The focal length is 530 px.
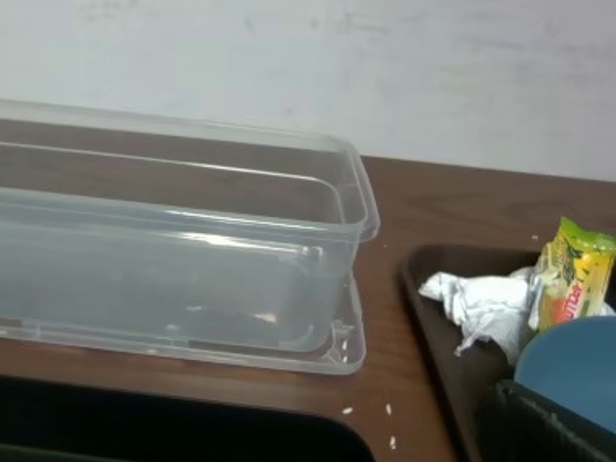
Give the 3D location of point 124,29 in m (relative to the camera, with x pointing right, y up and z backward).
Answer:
(-0.197, 0.215, -0.538)

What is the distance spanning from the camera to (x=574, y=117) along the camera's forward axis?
0.633 meters

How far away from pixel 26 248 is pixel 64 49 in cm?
35.0

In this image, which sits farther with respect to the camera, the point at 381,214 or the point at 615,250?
the point at 381,214

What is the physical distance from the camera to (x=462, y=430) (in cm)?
30.0

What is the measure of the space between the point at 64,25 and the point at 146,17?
0.091m

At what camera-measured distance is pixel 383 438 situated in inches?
11.66

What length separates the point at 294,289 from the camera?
1.013 feet

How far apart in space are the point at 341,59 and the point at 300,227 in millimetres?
352

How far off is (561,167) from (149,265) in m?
0.543

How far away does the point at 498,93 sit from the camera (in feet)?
2.004

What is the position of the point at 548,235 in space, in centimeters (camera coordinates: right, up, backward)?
(22.3, -0.4, -53.1)

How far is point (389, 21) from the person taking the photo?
0.561 metres

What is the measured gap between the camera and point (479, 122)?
24.69 inches

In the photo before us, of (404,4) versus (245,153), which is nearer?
(245,153)

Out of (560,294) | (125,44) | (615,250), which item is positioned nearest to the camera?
(560,294)

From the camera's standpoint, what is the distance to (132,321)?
315mm

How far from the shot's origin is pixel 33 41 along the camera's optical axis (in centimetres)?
53.4

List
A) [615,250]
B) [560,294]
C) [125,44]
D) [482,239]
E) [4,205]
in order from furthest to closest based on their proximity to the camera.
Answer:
[125,44] → [482,239] → [615,250] → [560,294] → [4,205]

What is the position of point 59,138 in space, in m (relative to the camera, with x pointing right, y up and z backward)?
(-0.187, 0.069, -0.372)

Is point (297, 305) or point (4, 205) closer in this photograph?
point (4, 205)

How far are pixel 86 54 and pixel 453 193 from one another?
0.422 meters

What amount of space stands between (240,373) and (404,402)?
3.86 inches
